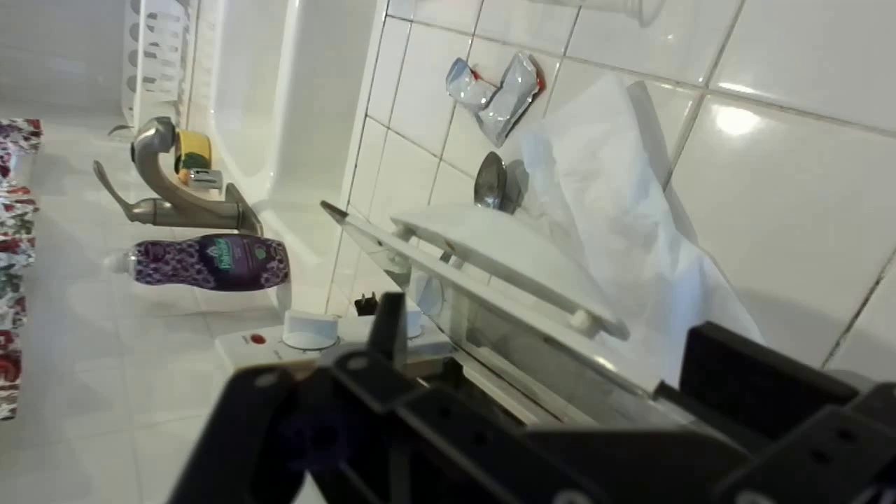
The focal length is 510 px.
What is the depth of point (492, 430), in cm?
8.7
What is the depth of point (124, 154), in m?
1.355
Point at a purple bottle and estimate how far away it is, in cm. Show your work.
Position in the image: (228, 263)
Opposite edges: (197, 237), (197, 286)
Span in pixels = 286 - 237 = 49 px
True span: about 7.5 cm
Distance from the camera = focal length * true span / span in pixels = 510 * 7.5 / 49 = 78.1 cm
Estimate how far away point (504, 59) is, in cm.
41.6
